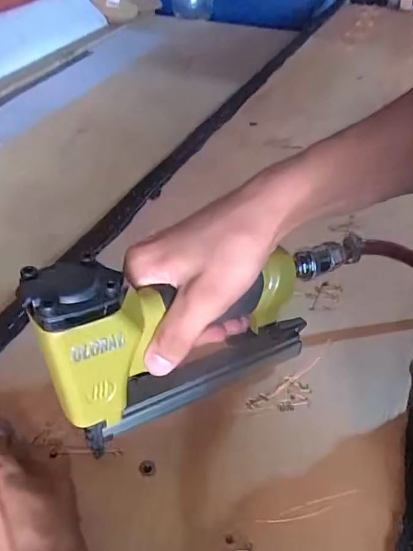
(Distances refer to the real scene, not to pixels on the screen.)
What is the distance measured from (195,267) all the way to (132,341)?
53 millimetres

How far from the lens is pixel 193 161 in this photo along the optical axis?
635 millimetres

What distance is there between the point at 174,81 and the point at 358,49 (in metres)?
0.48

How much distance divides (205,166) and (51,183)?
304 mm

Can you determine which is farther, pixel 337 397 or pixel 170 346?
pixel 337 397

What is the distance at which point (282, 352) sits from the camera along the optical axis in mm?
348

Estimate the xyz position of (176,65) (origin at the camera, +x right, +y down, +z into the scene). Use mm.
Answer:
(-95, -639, 1419)

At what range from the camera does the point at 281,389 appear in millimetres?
356

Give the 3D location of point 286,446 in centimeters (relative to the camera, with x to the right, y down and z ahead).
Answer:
(6.1, 13.0, 31.6)

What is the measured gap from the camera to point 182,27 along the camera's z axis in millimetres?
1701

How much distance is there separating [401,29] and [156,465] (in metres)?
1.37

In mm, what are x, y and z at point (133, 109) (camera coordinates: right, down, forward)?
(-178, -396, 1096)

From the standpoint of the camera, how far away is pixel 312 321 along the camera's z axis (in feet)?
1.37

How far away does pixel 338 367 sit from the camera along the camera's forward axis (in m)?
0.38

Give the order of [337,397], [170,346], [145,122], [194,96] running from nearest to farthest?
1. [170,346]
2. [337,397]
3. [145,122]
4. [194,96]

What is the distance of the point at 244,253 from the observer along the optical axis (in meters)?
0.24

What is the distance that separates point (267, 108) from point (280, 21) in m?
1.29

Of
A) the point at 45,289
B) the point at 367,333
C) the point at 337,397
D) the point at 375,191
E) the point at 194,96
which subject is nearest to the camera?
the point at 45,289

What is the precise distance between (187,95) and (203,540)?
1.20 meters

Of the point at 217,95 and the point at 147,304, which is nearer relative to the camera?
the point at 147,304

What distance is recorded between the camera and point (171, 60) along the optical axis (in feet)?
4.67

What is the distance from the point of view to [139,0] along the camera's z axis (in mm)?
1702

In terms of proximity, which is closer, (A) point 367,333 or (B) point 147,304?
(B) point 147,304
